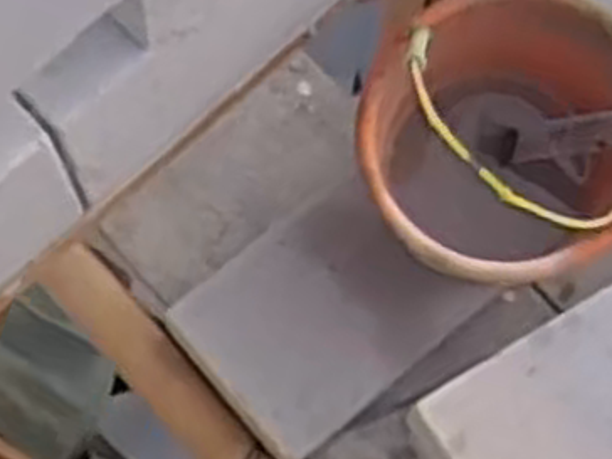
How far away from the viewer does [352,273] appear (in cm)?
134.2

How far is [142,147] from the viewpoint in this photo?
1.205 meters

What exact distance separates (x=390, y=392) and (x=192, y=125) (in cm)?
35.6

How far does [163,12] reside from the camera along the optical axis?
3.448 ft

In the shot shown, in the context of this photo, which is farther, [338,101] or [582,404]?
[338,101]

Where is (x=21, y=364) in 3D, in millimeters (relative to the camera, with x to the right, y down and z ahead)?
(-503, 237, 2248)

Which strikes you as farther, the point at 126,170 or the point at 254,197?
the point at 254,197

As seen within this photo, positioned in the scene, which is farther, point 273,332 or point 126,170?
point 273,332

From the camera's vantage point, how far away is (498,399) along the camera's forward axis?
3.814 feet

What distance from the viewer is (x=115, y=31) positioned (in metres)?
1.047

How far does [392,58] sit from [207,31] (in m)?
0.175

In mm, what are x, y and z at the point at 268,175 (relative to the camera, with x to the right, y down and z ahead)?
(-43, -60, 1447)

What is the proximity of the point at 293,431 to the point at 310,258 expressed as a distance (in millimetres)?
181

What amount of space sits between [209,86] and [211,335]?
268 mm

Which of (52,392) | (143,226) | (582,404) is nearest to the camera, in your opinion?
(582,404)

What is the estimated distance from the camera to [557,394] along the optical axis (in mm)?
1171

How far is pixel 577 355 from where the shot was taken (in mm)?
1186

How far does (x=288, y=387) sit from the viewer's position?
4.352 feet

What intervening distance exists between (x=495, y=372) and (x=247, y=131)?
47.7 cm

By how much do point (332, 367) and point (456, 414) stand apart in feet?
0.719

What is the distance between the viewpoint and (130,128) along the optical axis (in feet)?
3.869

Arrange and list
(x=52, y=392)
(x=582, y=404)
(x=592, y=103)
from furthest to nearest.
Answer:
(x=52, y=392), (x=592, y=103), (x=582, y=404)

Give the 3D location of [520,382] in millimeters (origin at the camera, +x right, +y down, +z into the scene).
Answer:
(195, 140, 1172)
